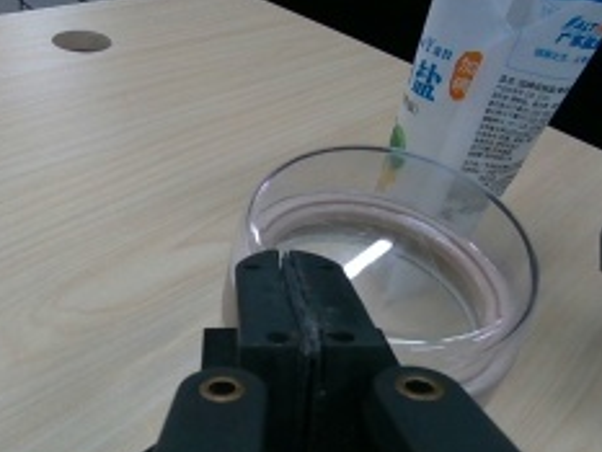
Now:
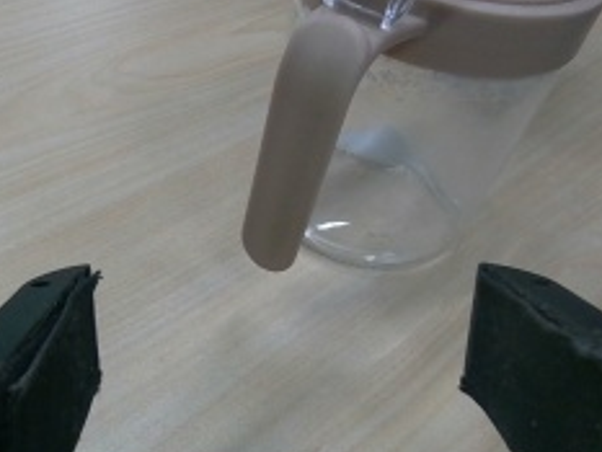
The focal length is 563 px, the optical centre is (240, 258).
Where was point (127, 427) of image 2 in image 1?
out of view
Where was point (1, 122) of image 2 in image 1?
out of view
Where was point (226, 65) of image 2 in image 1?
[168, 289]
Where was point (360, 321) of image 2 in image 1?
out of view
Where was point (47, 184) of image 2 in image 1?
out of view
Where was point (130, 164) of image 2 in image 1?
[66, 430]
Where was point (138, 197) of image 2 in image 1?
out of view
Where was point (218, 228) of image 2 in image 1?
out of view
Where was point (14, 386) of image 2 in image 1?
on the gripper
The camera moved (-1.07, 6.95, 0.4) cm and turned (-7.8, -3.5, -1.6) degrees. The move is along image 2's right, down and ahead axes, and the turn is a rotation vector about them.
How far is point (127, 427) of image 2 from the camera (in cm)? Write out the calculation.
In image 1: out of view, so can't triangulate
Estimated depth: about 14.7 cm
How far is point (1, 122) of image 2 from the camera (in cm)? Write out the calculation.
In image 1: out of view, so can't triangulate
Estimated depth: about 22.2 cm
